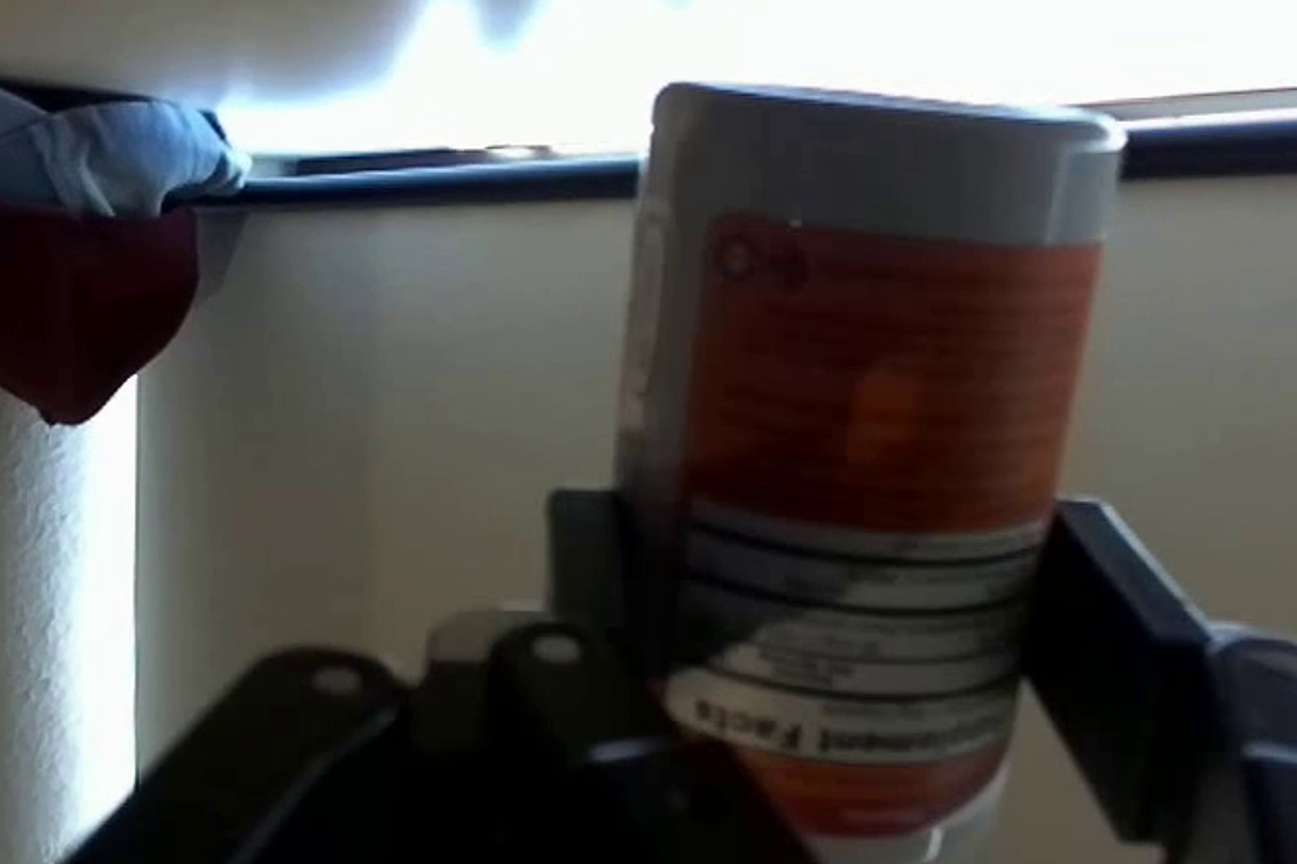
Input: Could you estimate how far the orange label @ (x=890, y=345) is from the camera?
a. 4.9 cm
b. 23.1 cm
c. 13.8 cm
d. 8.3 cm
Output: c. 13.8 cm
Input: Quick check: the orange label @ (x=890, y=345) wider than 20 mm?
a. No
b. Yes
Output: b. Yes
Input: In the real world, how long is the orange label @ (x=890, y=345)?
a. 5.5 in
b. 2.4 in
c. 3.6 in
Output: b. 2.4 in
